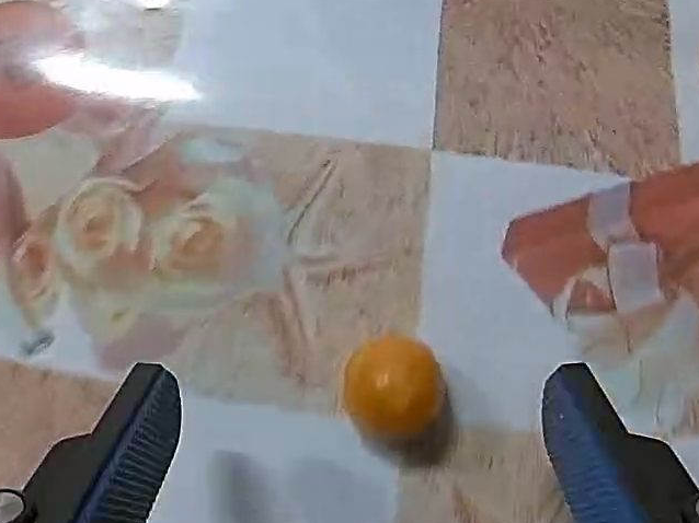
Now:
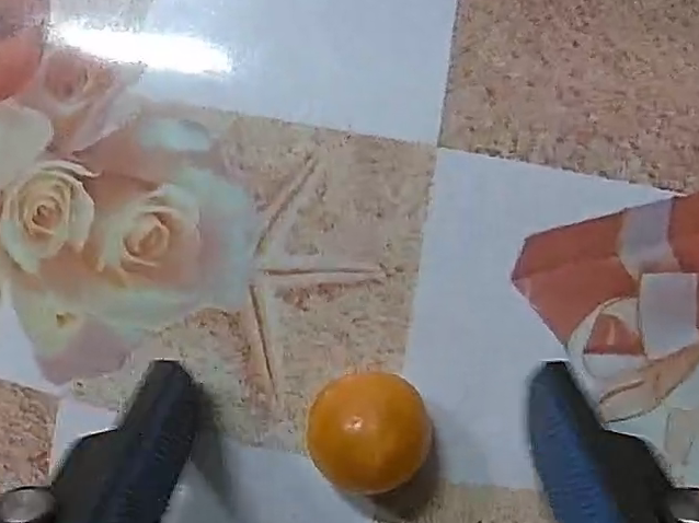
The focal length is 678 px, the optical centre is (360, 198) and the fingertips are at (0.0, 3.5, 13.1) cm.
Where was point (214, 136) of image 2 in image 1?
[244, 150]
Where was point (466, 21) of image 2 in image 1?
[448, 44]
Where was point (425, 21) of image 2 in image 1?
[413, 44]
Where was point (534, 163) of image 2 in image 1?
[512, 159]
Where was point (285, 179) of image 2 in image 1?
[308, 183]
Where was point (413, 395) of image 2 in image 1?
[427, 355]
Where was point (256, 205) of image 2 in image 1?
[285, 205]
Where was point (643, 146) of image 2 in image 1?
[602, 140]
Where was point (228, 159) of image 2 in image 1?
[257, 168]
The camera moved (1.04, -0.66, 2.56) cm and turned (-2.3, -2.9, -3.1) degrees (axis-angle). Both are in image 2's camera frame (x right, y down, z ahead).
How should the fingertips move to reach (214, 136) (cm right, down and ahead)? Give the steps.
In image 1: (244, 150)
Lens distortion: small
Corrected for the turn = (244, 150) rotated by (2.3, 2.9, 3.1) degrees = (282, 118)
Shift in x = 282 - 214 = 68 px
Pixels from centre = 282 - 360 = -78 px
Depth = (focal length × move right - pixels from centre × move ahead) / shift = (678 × 1.04 - (-78) × 2.56) / 68 = (705.12 - (-199.68)) / 68 = 904.8 / 68 = 13.3 cm
Right of the camera = (x - centre x) × depth / focal length = (214 - 360) × 13.3 / 678 = -2.9 cm
Down from the camera = (y - centre y) × depth / focal length = (136 - 198) × 13.3 / 678 = -1.2 cm
From the fingertips = (right, down, depth) - fingertips = (-2.9, -1.2, 13.3) - (0.0, 3.5, 13.1) = (-2.9, -4.7, 0.2) cm
Between the fingers? no
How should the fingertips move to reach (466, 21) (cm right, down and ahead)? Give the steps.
In image 1: (448, 44)
Lens distortion: small
Corrected for the turn = (448, 44) rotated by (2.3, 2.9, 3.1) degrees = (493, 20)
Shift in x = 493 - 466 = 27 px
Pixels from centre = 493 - 360 = 133 px
Depth = (focal length × move right - pixels from centre × move ahead) / shift = (678 × 1.04 - 133 × 2.56) / 27 = (705.12 - 340.48) / 27 = 364.64 / 27 = 13.5 cm
Right of the camera ≈ 2.2 cm
Down from the camera ≈ -3.7 cm
From the fingertips = (right, down, depth) - fingertips = (2.2, -3.7, 13.5) - (0.0, 3.5, 13.1) = (2.2, -7.2, 0.4) cm
Between the fingers? no
